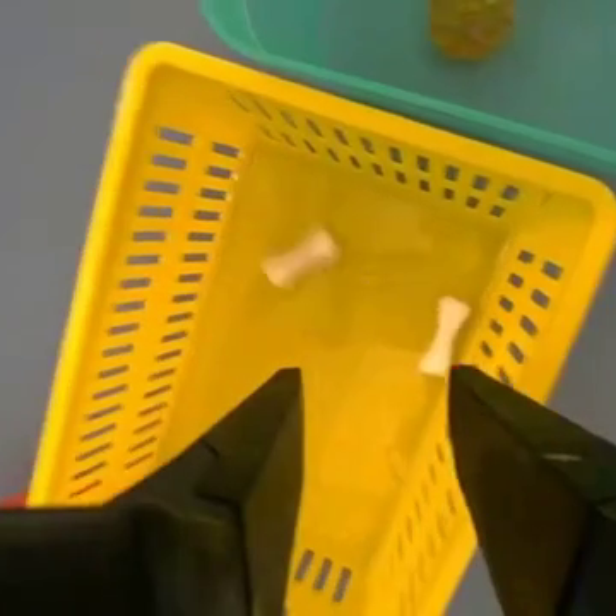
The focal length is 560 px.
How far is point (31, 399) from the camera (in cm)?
22.5
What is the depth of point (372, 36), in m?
0.170
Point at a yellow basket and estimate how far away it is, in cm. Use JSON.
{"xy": [250, 161], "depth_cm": 18.2}
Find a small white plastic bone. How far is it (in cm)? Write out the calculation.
Pixel: (452, 313)
Edges: (432, 373), (456, 300)
Span in the image = √((456 − 432)² + (373 − 300)²) = 77 px
True span ≈ 2.4 cm
Depth = focal length × true span ÷ span in the image = 560 × 2.4 ÷ 77 = 17.5 cm
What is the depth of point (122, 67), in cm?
19.4
